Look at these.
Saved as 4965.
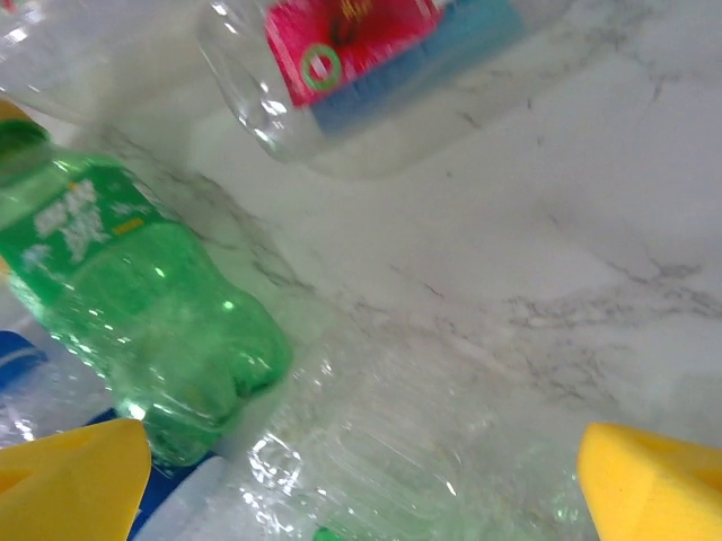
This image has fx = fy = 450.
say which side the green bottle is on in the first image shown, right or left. left
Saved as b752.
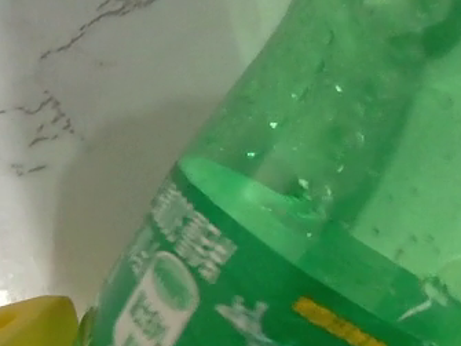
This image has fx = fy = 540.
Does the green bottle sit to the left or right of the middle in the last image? right
